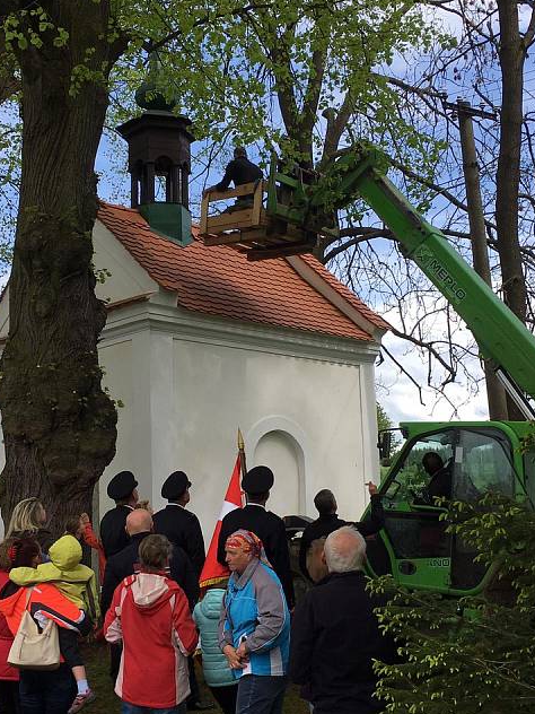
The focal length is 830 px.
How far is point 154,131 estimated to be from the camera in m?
14.9

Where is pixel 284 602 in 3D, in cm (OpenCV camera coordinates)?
(10, 138, 466)

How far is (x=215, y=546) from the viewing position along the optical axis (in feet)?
19.6

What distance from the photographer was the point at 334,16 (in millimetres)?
10602

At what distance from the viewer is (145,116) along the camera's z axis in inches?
584

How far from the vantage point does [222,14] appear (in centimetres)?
981

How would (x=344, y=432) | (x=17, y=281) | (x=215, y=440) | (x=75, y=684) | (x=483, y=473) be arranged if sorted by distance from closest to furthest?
1. (x=75, y=684)
2. (x=483, y=473)
3. (x=17, y=281)
4. (x=215, y=440)
5. (x=344, y=432)

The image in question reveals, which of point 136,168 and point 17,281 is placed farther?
point 136,168

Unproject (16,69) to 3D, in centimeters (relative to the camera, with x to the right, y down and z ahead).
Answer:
(-403, -460, 1337)

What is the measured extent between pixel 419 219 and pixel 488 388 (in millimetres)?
3509

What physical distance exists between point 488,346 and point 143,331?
222 inches

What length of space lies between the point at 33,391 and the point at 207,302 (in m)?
4.69

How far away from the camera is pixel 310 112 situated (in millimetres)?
12569

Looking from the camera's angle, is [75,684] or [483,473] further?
[483,473]

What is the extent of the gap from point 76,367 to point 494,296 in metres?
4.25

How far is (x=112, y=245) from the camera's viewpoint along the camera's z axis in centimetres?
1299

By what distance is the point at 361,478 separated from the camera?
15061mm

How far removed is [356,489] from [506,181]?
5.91m

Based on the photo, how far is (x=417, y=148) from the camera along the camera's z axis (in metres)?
11.7

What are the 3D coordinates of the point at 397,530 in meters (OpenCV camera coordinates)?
(1.29, 1.71, 8.19)

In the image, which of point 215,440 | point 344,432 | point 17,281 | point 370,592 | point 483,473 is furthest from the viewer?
point 344,432

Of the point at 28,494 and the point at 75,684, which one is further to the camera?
the point at 28,494

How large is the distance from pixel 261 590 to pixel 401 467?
386 centimetres
